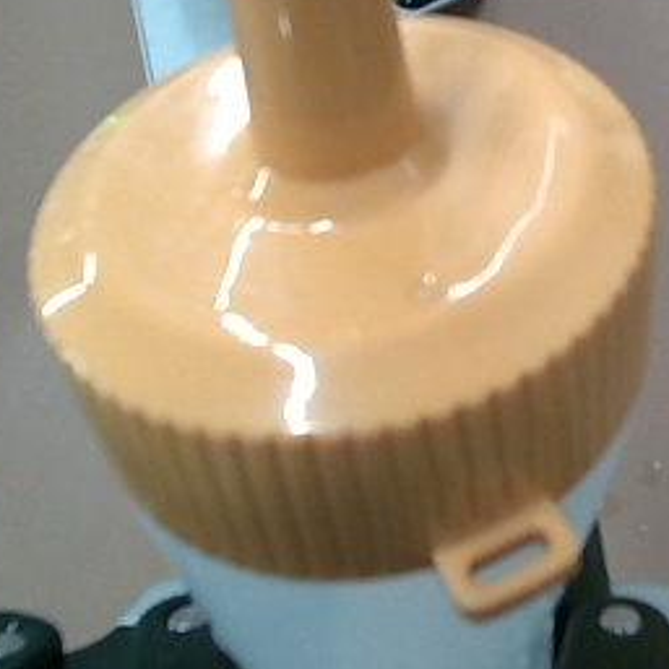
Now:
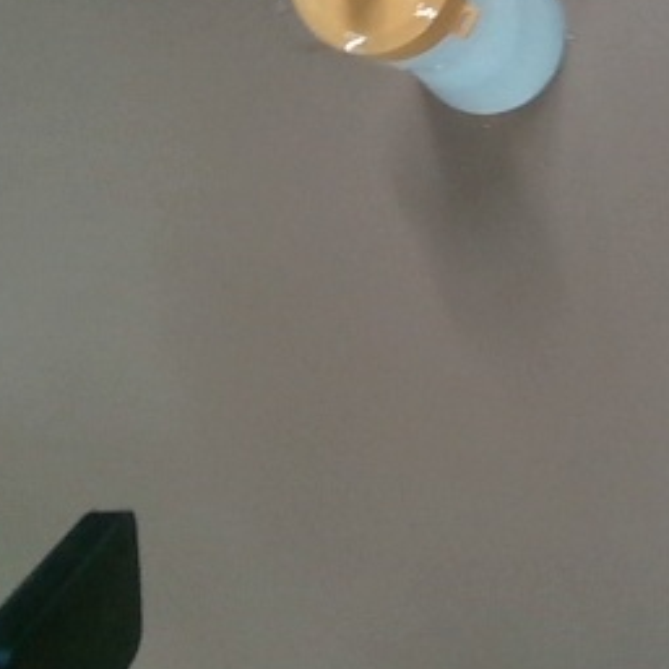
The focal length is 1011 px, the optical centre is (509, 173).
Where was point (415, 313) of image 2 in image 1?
out of view
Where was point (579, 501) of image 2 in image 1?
out of view
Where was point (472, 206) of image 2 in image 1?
out of view
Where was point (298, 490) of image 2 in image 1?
out of view
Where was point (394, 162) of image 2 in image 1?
out of view
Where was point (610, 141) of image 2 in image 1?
out of view
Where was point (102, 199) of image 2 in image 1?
out of view
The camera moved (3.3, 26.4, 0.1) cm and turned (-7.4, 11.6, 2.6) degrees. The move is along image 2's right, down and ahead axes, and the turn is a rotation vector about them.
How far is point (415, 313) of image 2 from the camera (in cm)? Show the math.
Match in image 1: out of view, so can't triangulate
Depth ~ 46.2 cm
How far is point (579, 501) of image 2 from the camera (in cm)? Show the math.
Match in image 1: out of view, so can't triangulate
Depth ~ 44.4 cm
